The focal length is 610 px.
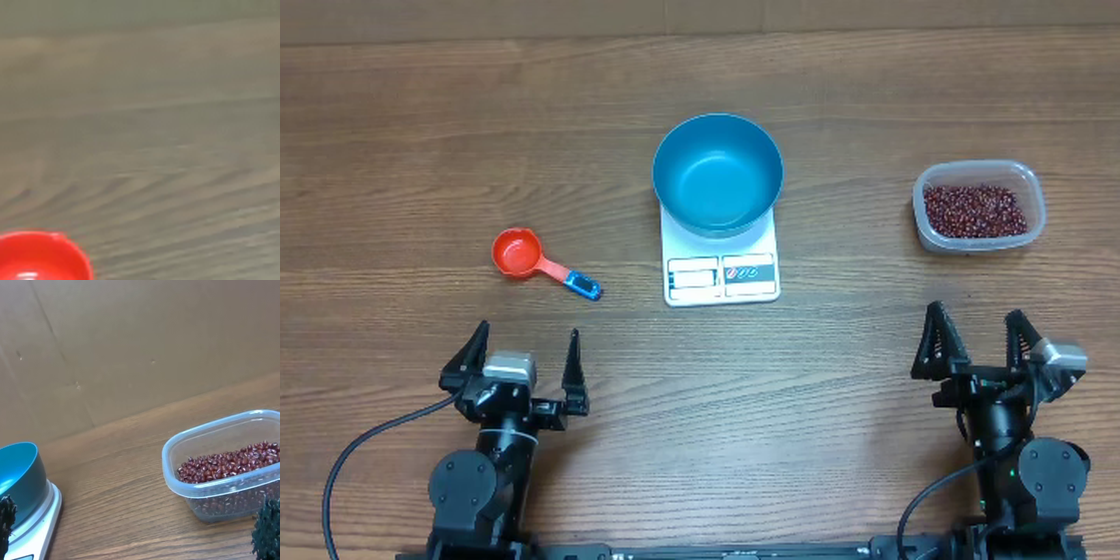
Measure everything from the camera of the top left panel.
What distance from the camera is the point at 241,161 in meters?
0.409

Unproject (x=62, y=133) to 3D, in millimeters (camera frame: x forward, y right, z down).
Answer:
(455, -56, -5)

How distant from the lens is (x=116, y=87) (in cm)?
50.8

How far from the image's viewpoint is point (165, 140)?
1.428 ft

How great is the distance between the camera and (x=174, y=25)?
61.0cm

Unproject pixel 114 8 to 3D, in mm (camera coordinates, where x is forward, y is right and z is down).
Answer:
(601, -24, -131)

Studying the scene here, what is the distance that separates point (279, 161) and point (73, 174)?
0.138 metres

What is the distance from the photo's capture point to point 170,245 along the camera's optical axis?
0.347 metres

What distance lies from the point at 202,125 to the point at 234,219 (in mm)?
105

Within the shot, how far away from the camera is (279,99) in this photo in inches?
18.59

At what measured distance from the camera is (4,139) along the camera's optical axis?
1.486 ft

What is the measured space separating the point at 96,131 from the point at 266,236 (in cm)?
16.2

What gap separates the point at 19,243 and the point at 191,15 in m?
0.362

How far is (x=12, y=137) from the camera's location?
1.492 feet

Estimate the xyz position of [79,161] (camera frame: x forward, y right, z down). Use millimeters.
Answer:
(423, -41, 14)

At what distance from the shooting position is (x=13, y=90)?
514 millimetres

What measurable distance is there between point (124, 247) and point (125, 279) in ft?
0.080
